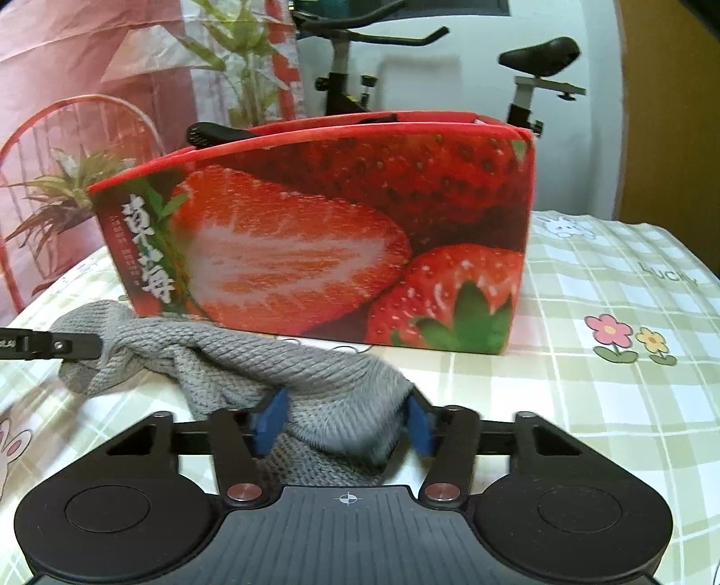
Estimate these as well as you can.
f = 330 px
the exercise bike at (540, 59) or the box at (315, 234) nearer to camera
The box.
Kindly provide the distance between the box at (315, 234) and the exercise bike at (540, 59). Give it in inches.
33.6 inches.
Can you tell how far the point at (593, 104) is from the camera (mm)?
695 millimetres.
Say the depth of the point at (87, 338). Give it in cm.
18.3 centimetres.
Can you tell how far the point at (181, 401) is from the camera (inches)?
7.0 inches.
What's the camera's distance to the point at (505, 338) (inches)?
7.1 inches.
